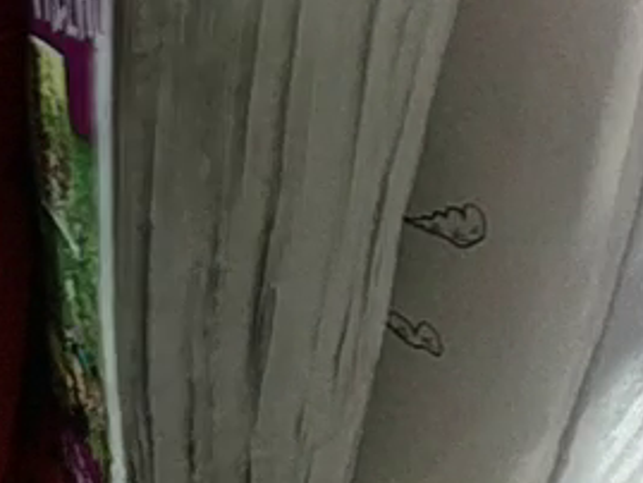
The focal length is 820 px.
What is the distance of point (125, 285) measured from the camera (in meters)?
0.07

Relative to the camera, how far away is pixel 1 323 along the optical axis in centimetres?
17.0

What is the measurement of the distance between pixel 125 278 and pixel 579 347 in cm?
7.2

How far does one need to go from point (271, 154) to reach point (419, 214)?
0.203ft

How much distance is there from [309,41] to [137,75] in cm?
1.6

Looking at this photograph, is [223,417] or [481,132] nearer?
[223,417]

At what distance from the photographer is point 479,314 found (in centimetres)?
12.7

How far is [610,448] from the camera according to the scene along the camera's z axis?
0.378ft

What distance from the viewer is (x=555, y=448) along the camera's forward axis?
12.3 cm

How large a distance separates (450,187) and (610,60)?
3.4 centimetres

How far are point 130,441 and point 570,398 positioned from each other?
2.78 inches

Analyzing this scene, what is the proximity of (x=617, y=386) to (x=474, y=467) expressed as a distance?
0.04 metres

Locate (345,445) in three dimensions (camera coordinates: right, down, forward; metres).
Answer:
(0.003, 0.023, 0.090)

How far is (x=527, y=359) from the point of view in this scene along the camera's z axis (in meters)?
0.12

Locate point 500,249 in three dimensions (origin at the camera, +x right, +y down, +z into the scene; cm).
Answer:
(2.7, 0.2, 12.1)

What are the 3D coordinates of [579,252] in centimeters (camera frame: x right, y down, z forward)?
(3.6, 0.2, 11.1)

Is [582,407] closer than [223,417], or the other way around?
[223,417]

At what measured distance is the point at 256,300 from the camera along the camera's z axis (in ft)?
0.25

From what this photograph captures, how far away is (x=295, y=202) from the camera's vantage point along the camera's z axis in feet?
0.25

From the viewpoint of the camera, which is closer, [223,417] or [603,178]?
[223,417]

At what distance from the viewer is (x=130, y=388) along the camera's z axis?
0.237ft
